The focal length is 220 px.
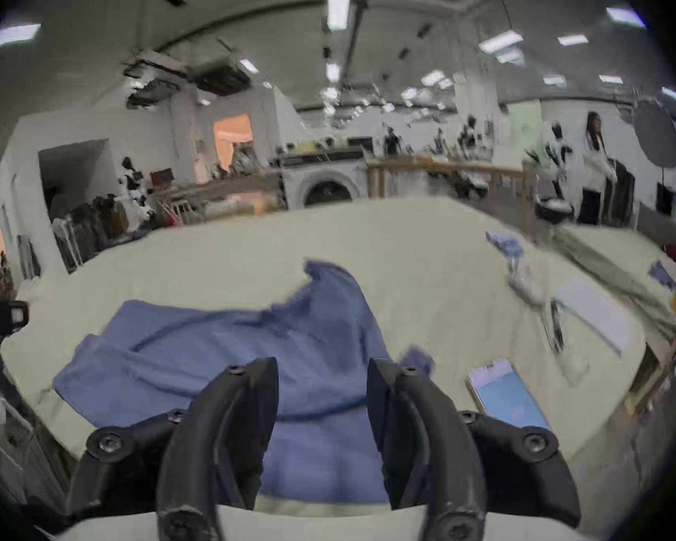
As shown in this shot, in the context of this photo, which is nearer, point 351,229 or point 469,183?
point 351,229

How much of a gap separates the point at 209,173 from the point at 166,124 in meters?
2.051

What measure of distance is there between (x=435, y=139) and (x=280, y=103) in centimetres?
472.4

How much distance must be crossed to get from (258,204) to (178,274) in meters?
1.625

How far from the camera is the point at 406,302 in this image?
397 mm

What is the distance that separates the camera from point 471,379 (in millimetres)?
237

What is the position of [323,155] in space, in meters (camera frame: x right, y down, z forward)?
(-0.087, -0.788, 1.406)

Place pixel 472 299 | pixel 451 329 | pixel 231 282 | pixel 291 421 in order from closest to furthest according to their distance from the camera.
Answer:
pixel 291 421 < pixel 451 329 < pixel 472 299 < pixel 231 282

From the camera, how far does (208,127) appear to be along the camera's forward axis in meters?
4.906

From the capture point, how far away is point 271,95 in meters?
4.789

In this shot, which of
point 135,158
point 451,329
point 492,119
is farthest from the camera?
point 492,119

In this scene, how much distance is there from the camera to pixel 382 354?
0.941 ft

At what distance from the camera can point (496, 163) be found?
5.670 ft

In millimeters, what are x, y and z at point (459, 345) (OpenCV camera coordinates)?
(182, 112, 295)

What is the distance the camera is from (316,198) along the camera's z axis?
1.587 m

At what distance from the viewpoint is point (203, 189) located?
1.498 meters

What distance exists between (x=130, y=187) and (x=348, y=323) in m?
4.352

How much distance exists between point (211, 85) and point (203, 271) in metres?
6.116

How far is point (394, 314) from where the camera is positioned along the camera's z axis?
373 millimetres

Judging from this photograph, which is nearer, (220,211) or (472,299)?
(472,299)

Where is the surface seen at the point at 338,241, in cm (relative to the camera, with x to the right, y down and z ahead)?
(0.2, -8.7, 67.1)

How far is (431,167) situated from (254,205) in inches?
63.52

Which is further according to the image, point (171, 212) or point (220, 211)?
point (171, 212)
